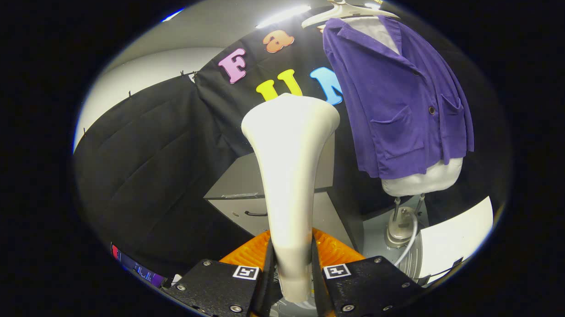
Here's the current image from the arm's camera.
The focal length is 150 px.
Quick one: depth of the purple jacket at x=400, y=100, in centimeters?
27.6 cm
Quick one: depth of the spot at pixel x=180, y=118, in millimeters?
915 mm
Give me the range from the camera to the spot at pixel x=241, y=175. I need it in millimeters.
564 mm
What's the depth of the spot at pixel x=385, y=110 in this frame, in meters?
0.313 m
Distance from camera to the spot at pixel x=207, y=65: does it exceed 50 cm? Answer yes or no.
yes
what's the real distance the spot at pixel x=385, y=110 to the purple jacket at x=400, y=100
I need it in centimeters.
6.1 cm
